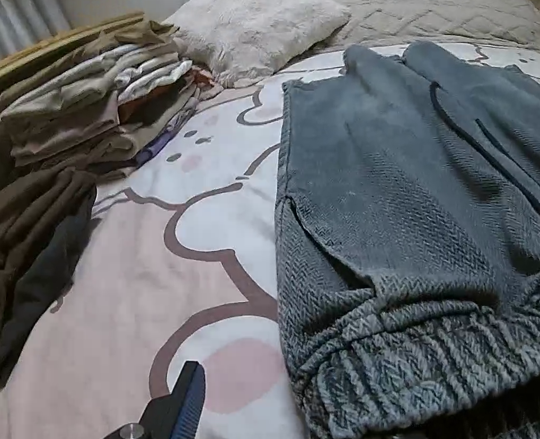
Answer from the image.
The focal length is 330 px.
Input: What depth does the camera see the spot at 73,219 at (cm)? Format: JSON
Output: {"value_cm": 29.5}
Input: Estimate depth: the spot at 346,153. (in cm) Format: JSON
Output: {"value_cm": 22.9}
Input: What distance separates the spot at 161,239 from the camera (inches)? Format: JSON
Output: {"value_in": 10.3}
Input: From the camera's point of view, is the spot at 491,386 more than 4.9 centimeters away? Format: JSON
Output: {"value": true}
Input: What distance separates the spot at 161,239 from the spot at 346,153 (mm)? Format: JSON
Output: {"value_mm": 161}
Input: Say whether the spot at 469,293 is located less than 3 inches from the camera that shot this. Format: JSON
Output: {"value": false}
